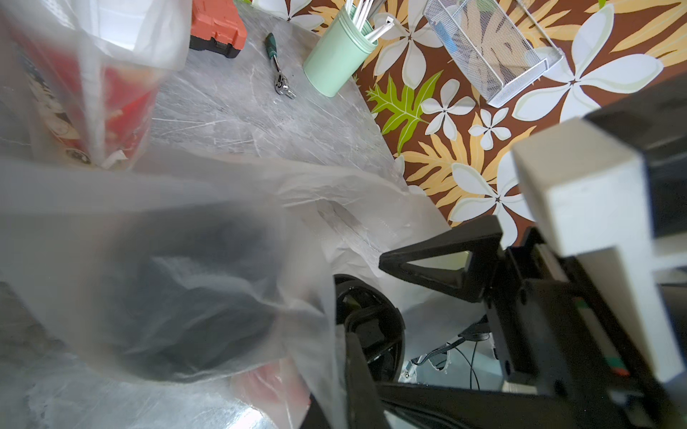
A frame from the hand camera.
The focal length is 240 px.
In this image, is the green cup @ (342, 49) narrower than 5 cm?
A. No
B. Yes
A. No
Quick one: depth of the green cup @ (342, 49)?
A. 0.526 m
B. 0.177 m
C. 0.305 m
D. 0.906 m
A. 0.526 m
